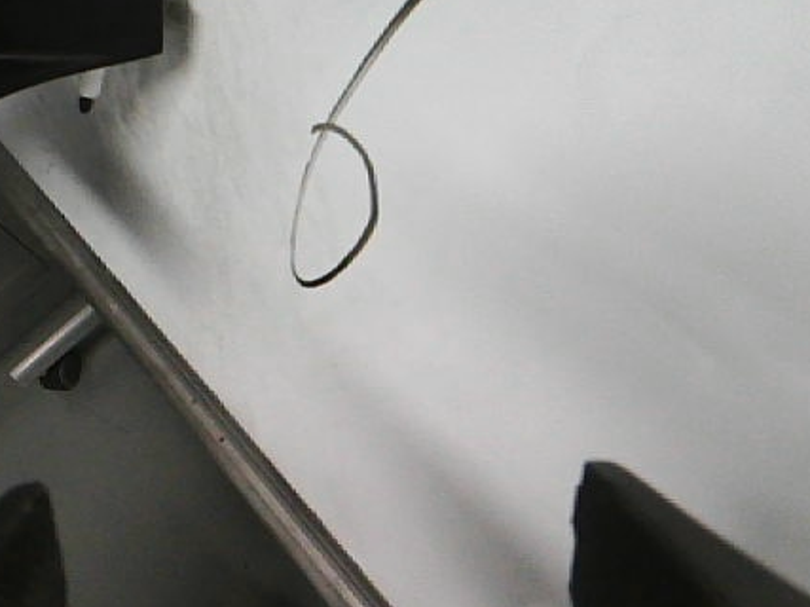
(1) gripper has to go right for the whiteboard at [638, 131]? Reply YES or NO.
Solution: YES
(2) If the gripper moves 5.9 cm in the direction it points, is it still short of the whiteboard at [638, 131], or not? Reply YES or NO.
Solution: YES
